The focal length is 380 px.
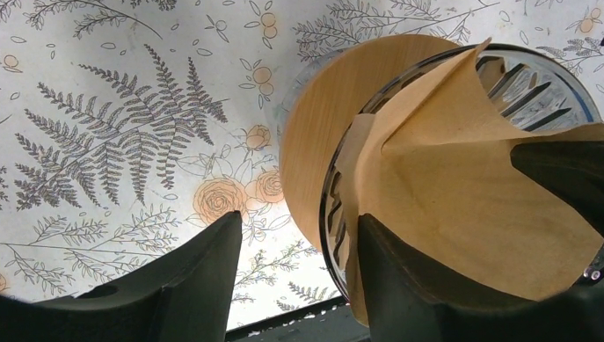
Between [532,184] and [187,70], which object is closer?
[532,184]

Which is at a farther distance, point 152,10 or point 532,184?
point 152,10

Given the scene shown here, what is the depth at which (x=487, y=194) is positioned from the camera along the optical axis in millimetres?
158

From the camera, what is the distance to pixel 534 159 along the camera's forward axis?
0.437ft

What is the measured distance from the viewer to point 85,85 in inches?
9.68

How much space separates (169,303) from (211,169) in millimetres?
210

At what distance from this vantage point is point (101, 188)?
0.27 m

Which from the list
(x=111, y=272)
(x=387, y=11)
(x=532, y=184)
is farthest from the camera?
(x=111, y=272)

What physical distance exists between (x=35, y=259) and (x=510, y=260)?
305 millimetres

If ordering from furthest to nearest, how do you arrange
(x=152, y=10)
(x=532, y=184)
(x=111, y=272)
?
1. (x=111, y=272)
2. (x=152, y=10)
3. (x=532, y=184)

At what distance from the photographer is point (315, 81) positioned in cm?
16.6

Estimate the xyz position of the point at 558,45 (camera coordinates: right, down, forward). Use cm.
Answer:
(20.5, -10.0, 29.7)

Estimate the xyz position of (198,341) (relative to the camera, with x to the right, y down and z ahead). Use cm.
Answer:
(-2.6, 4.2, 9.3)

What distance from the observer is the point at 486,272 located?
0.16 meters

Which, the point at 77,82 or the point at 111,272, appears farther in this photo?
the point at 111,272

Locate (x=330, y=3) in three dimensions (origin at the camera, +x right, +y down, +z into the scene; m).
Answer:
(0.019, -0.115, 0.257)

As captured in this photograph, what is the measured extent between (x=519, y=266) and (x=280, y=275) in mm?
198

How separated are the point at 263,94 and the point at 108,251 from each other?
0.16m

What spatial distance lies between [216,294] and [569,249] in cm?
13.5

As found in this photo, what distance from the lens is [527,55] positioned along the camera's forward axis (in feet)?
0.41

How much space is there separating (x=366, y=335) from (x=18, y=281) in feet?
0.94

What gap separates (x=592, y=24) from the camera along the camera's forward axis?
0.30 m

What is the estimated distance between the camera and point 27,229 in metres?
0.27
